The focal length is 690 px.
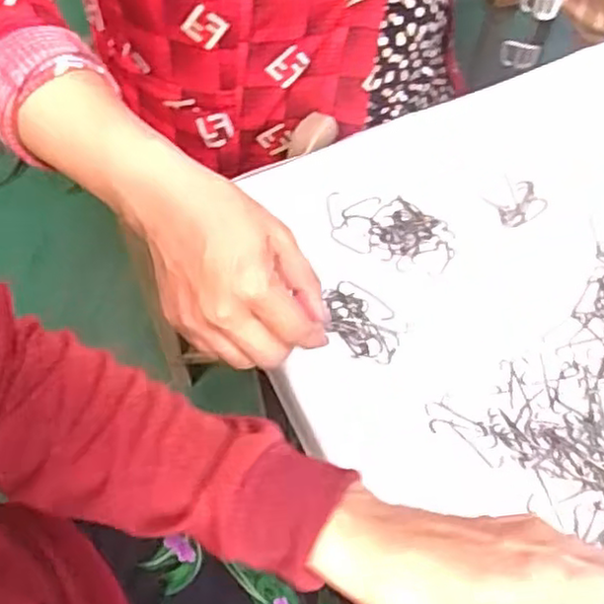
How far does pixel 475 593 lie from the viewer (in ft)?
0.864

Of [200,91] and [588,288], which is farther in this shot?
[200,91]

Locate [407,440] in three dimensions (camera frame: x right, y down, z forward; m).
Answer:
(0.068, 0.090, 0.442)

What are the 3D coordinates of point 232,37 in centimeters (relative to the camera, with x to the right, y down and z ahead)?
(-5.6, -21.5, 56.1)

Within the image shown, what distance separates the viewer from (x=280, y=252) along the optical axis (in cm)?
37.7

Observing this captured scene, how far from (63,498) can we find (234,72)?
0.386 metres

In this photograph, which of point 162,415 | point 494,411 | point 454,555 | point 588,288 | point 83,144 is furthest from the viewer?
point 588,288

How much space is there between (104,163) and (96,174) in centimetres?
1.0

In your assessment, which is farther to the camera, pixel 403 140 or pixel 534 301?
pixel 403 140

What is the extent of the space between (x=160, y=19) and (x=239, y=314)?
33.2 cm

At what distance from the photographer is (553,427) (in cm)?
44.3

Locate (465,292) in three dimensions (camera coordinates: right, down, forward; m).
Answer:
(0.118, -0.006, 0.494)

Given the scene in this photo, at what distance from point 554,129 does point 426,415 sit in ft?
0.905

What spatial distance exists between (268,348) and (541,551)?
6.63 inches

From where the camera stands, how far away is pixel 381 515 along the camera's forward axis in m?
0.291

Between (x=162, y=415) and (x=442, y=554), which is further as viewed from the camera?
(x=162, y=415)

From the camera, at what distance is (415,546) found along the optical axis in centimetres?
27.6

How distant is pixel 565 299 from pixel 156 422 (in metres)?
0.315

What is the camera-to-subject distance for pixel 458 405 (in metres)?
0.452

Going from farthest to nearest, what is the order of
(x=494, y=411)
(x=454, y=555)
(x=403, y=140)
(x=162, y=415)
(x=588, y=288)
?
(x=403, y=140) > (x=588, y=288) > (x=494, y=411) > (x=162, y=415) > (x=454, y=555)

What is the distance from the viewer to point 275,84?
592 millimetres

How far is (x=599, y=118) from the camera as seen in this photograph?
1.876 feet

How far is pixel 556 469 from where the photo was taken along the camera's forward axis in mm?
430
